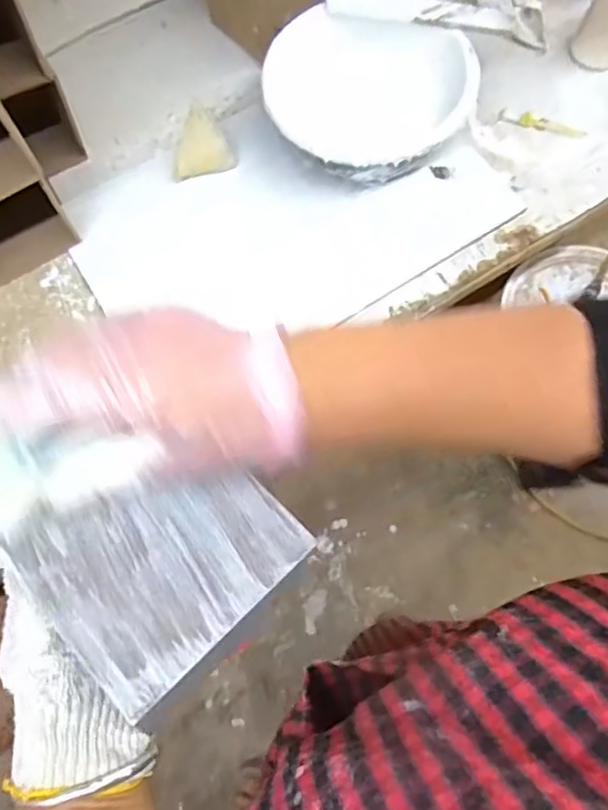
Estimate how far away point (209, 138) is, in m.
0.649
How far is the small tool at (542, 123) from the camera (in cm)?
71.4
